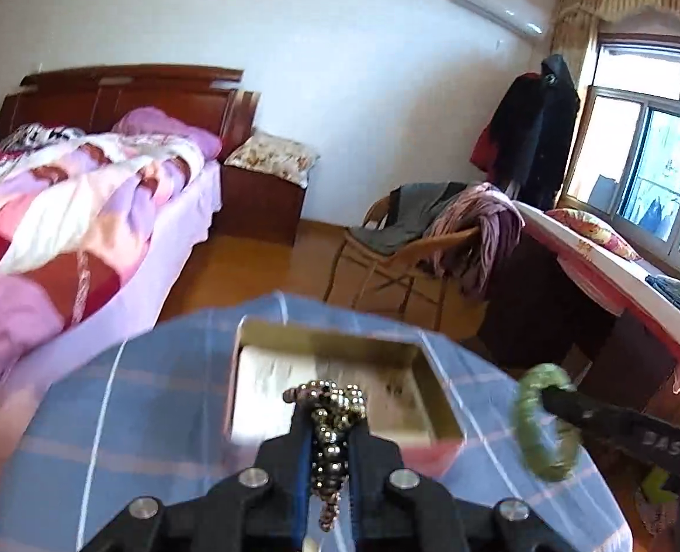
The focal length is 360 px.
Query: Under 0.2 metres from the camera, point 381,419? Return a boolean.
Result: false
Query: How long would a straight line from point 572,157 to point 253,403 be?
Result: about 2.85 metres
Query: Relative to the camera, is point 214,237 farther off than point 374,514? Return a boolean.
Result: true
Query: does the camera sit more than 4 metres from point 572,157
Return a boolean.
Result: false
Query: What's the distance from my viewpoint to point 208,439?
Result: about 0.25 metres
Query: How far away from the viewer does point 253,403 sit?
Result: about 0.30 metres
